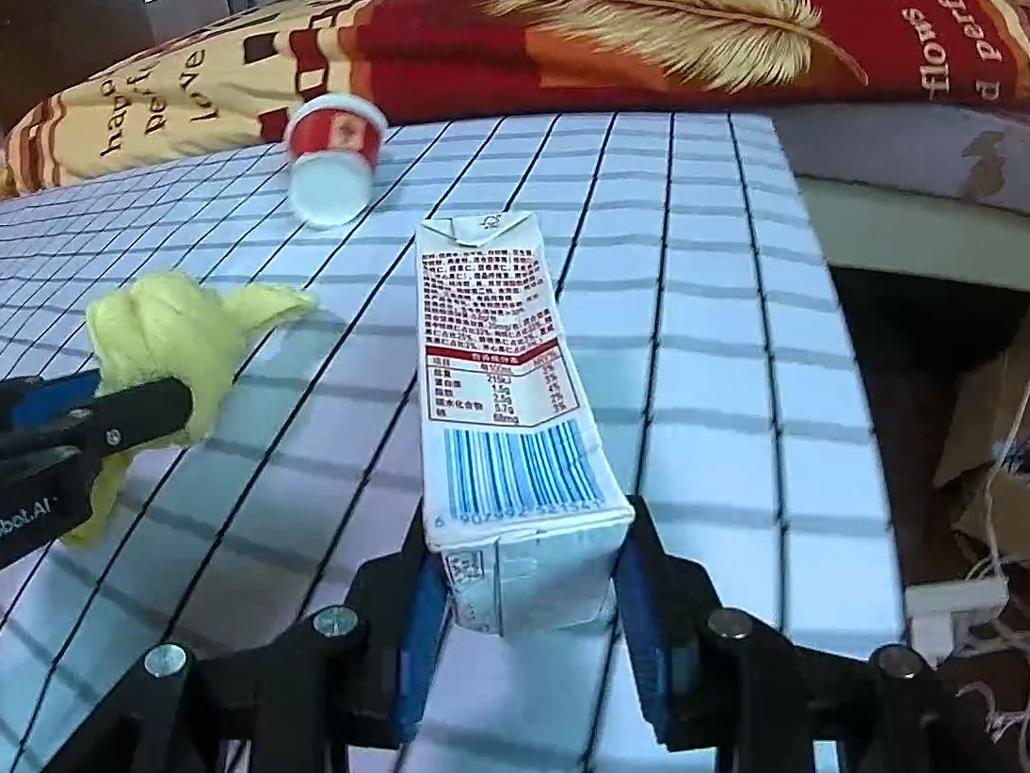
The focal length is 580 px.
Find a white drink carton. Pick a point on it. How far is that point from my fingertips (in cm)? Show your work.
Where the fingertips would meet: pixel (533, 523), depth ≈ 12.9 cm
White drink carton: pixel (502, 375), depth ≈ 12.5 cm
Ahead = object depth - fingertip depth = 12.5 - 12.9 = -0.4 cm
Right of the fingertips ≈ -0.7 cm
Down from the fingertips ≈ -3.4 cm
Straight-line distance = sqrt(ahead^2 + right^2 + down^2) = sqrt((-0.4)^2 + (-0.7)^2 + (-3.4)^2) = 3.5 cm
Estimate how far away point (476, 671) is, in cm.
13.7
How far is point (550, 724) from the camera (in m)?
0.124
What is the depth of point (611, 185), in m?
0.333
